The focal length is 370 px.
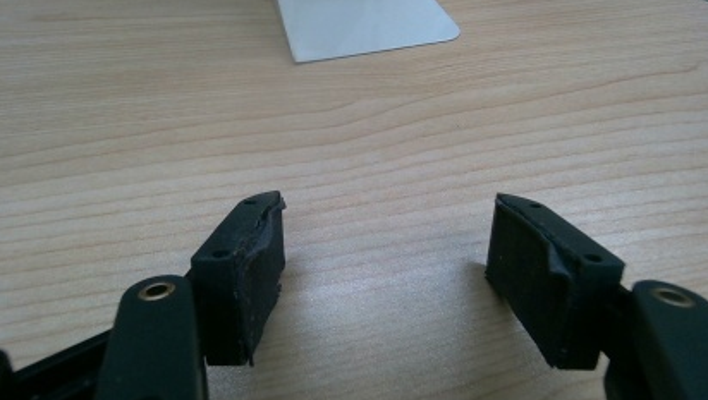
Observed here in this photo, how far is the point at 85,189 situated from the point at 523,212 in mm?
135

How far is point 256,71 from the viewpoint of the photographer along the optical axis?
0.165m

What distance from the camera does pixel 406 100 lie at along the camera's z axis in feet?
0.505

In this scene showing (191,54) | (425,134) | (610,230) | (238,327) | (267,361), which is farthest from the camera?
(191,54)

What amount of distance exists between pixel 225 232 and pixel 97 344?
0.091ft

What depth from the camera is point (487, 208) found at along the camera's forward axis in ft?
0.400

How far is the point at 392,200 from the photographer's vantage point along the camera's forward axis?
123 mm

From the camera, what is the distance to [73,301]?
0.334 ft

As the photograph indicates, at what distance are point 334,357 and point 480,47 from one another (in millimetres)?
155

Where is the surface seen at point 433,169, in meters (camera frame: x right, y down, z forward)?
(0.028, -0.011, 0.132)

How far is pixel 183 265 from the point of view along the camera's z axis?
0.109 m

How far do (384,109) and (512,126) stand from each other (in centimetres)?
5.1

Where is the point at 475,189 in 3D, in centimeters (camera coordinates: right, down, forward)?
(4.1, -0.4, 12.6)

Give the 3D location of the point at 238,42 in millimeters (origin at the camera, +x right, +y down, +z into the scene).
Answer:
(-56, -76, 178)

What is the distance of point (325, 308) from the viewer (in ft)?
0.333

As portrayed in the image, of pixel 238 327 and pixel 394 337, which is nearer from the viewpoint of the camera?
pixel 238 327

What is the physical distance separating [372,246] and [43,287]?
0.094 m

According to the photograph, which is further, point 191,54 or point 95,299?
point 191,54

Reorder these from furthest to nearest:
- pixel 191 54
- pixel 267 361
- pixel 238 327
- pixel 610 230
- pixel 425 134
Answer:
pixel 191 54, pixel 425 134, pixel 610 230, pixel 267 361, pixel 238 327

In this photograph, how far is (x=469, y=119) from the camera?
0.482 ft

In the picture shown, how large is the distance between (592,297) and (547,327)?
0.011m

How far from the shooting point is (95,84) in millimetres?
158

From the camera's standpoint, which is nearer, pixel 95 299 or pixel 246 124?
pixel 95 299
